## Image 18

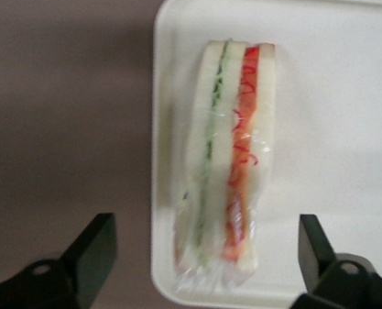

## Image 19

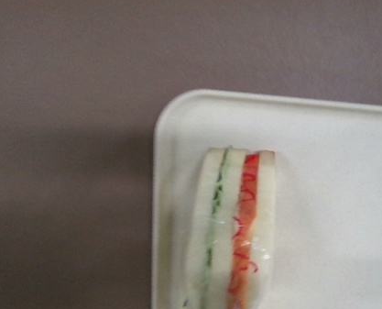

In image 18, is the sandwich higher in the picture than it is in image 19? yes
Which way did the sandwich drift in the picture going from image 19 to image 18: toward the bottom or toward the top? toward the top
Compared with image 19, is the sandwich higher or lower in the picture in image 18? higher
